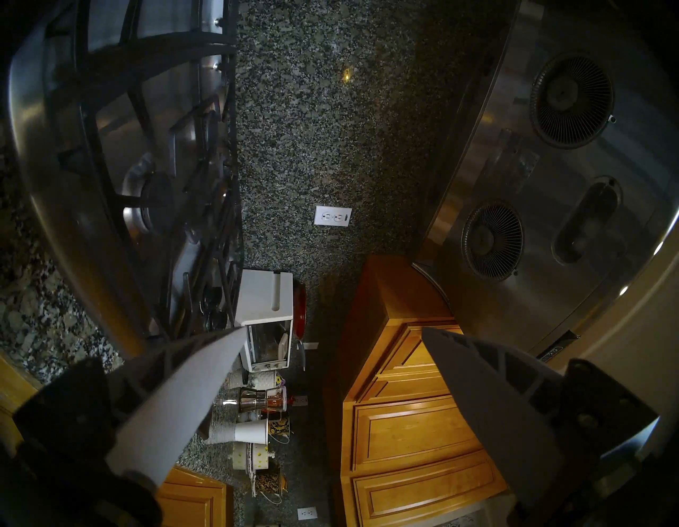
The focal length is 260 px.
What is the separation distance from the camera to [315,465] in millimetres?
1447

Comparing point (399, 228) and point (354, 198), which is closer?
point (354, 198)

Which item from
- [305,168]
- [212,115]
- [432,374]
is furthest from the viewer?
[432,374]

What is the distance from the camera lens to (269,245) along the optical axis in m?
0.850

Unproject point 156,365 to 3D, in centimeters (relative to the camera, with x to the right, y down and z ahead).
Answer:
(-5.3, 3.1, 6.9)

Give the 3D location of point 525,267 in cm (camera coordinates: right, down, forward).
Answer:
(43.2, 1.2, 54.3)

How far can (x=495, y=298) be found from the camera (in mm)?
625

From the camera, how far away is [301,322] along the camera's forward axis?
87.1cm

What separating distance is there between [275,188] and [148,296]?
55.6cm

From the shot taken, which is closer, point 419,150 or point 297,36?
point 297,36

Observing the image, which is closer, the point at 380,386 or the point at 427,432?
the point at 380,386

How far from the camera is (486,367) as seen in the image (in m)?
0.075

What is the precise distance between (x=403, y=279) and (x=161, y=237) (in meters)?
0.755

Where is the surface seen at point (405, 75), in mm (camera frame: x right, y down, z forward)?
(164, -435, 554)

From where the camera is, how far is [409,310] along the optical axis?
779mm

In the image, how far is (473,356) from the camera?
0.081 m

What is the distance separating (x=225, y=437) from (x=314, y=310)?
0.584m

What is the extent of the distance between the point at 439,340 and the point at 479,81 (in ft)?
2.386

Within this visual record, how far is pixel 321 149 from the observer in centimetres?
65.9

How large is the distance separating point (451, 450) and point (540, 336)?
50.79 inches

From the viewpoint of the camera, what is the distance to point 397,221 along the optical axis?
2.772 ft

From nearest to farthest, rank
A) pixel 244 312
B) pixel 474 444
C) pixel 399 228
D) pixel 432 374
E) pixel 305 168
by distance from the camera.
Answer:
pixel 305 168 < pixel 244 312 < pixel 399 228 < pixel 432 374 < pixel 474 444

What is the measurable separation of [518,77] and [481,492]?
6.510ft
